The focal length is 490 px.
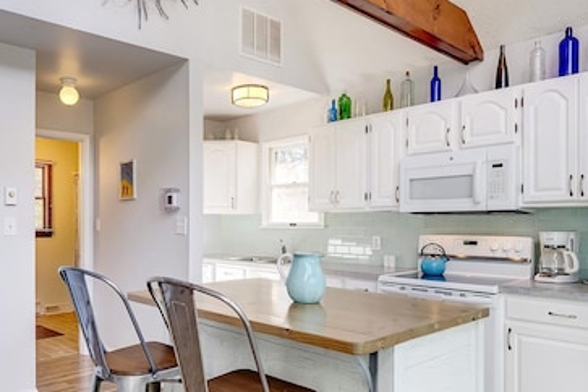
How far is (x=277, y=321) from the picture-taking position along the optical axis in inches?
62.8

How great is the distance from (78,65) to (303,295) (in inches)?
103

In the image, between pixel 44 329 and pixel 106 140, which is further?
pixel 44 329

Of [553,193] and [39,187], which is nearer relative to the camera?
[553,193]

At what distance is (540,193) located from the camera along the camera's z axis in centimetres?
329

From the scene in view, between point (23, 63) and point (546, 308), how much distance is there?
348 cm

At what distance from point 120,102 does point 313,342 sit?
3.34m

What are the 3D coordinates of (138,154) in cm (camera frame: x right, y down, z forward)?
(-127, -33, 391)

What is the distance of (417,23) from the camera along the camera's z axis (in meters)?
3.40

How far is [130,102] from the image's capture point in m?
4.02

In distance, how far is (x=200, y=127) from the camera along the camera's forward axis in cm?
360

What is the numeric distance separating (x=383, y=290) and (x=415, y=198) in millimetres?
752

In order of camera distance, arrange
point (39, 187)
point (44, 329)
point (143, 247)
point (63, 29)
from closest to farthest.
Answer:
point (63, 29) → point (143, 247) → point (44, 329) → point (39, 187)

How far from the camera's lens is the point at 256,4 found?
4.06 metres

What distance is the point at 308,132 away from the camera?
4784 mm

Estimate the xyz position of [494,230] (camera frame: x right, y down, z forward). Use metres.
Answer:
(1.39, 0.27, 3.75)

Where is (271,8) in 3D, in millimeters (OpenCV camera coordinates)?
(-213, -1495, 4185)

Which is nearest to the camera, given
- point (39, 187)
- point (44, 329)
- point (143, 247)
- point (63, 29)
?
point (63, 29)

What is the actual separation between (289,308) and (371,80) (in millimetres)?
3048

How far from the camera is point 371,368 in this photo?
5.24 ft

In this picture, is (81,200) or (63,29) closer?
(63,29)

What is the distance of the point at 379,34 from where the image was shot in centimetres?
427

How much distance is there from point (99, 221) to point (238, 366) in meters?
2.79
